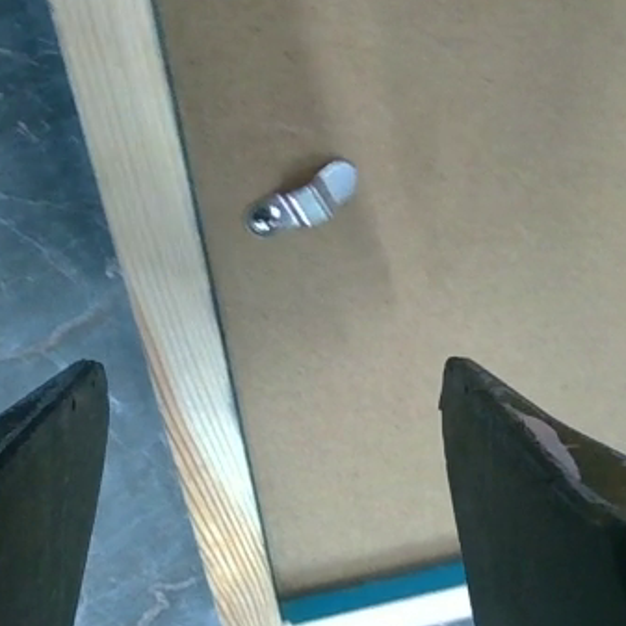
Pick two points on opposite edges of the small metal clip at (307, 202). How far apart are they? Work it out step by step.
True size ≈ 2.4 cm
Endpoints: (252, 232), (355, 177)
Size in the image = sqrt((355 - 252)^2 + (232 - 177)^2) = 117 px
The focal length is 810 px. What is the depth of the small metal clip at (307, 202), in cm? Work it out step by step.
Distance = focal length * true size / size in the image = 810 * 2.4 / 117 = 16.6 cm
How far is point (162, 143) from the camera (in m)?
0.15
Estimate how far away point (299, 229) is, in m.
0.17
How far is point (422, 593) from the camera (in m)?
0.23
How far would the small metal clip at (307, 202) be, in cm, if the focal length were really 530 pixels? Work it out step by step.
Distance = focal length * true size / size in the image = 530 * 2.4 / 117 = 10.9 cm
